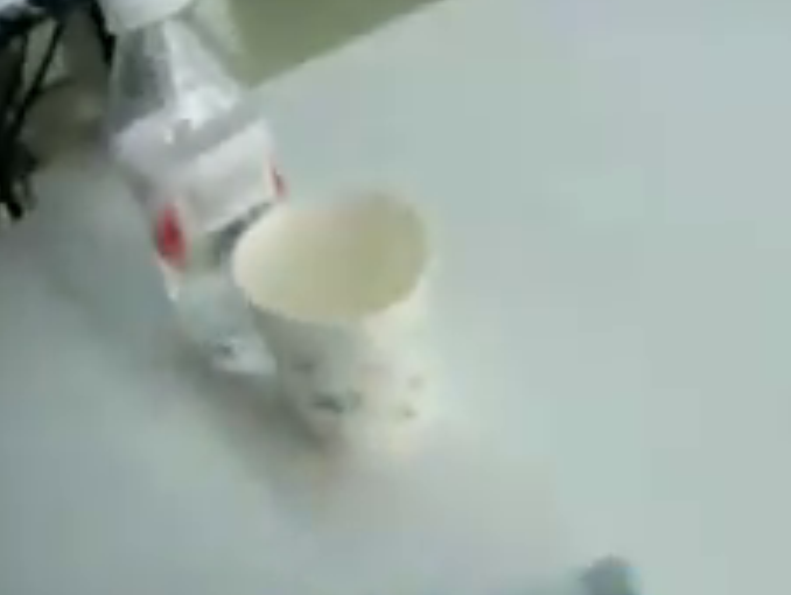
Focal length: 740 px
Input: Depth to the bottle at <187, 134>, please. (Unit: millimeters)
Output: 249
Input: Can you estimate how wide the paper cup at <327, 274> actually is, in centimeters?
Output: 5.3
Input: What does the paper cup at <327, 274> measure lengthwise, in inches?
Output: 3.5
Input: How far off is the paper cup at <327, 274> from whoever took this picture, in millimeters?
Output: 252
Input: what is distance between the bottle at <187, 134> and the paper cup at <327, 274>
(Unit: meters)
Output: 0.069
